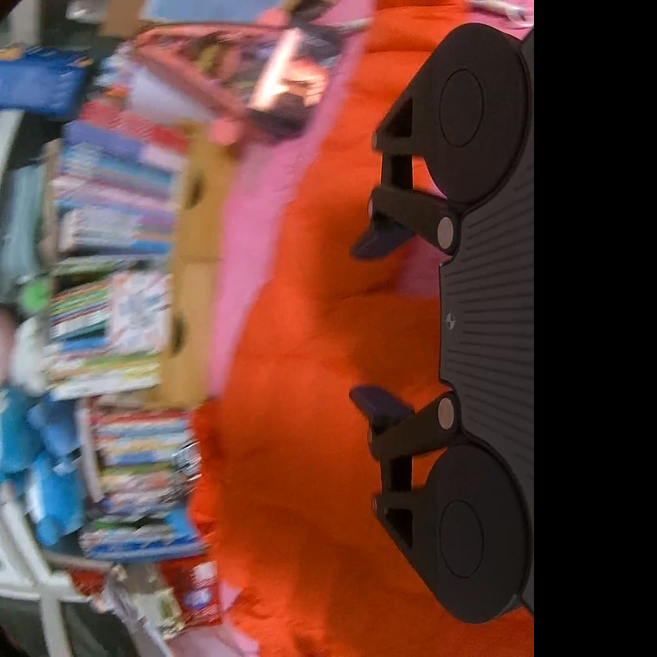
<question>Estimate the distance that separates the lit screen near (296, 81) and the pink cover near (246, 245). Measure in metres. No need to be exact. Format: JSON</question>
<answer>{"answer_m": 0.24}</answer>
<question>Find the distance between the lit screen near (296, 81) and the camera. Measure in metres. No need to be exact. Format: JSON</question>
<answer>{"answer_m": 0.29}</answer>
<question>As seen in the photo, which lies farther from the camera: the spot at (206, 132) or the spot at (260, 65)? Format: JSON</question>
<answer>{"answer": "spot at (206, 132)"}</answer>
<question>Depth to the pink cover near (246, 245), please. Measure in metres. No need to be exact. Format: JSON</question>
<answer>{"answer_m": 0.43}</answer>
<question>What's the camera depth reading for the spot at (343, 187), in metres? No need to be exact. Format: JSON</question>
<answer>{"answer_m": 0.24}</answer>
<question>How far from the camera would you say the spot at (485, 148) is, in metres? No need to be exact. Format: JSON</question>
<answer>{"answer_m": 0.04}</answer>
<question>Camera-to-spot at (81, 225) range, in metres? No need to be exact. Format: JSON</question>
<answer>{"answer_m": 0.38}</answer>
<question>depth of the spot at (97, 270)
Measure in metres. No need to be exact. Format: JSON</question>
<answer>{"answer_m": 0.45}</answer>
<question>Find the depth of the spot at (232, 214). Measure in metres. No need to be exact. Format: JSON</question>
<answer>{"answer_m": 0.47}</answer>
